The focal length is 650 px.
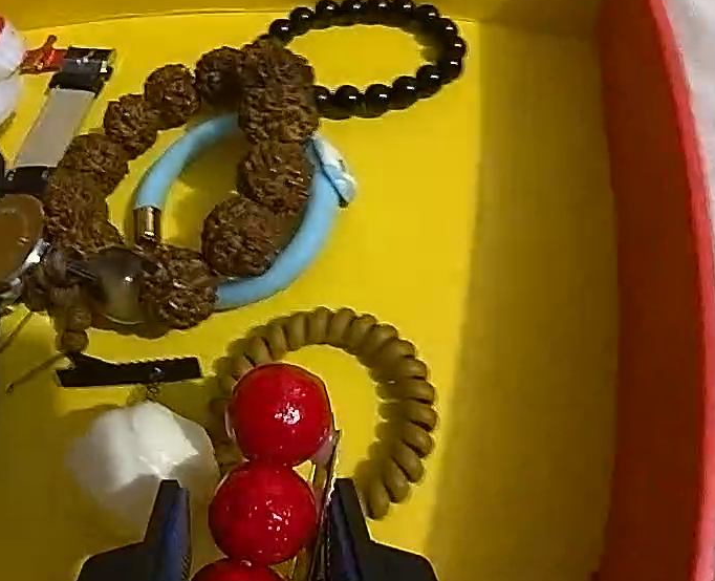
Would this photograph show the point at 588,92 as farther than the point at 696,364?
Yes

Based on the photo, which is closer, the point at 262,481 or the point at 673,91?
the point at 262,481

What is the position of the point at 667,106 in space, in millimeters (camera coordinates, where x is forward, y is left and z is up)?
(141, -76, 45)

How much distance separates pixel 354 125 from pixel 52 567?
0.16 metres

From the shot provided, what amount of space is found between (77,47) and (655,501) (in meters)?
0.24

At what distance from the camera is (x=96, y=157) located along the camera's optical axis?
0.600ft

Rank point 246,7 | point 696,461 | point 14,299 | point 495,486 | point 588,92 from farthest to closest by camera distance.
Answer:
1. point 246,7
2. point 588,92
3. point 14,299
4. point 495,486
5. point 696,461

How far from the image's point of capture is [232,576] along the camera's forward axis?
9.9 cm

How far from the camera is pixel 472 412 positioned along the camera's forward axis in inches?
6.20

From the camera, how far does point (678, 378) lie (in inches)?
4.67

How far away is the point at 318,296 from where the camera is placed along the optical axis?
0.570 ft

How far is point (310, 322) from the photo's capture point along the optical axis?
6.41 inches

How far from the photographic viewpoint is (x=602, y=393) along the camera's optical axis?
0.16 metres

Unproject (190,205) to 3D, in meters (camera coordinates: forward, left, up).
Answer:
(0.190, 0.050, 0.026)

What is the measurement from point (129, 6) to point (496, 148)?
15.6 centimetres

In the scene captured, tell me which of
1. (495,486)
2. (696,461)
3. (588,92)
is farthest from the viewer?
(588,92)

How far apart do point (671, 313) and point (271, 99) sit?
10.8 cm

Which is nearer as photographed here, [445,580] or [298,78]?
[445,580]

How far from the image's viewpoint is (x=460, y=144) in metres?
0.20

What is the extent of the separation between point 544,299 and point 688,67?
118 millimetres

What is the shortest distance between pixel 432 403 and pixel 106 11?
8.02 inches

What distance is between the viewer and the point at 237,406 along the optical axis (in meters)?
0.12

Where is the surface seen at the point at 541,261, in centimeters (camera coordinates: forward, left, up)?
(17.6, -5.1, 0.8)
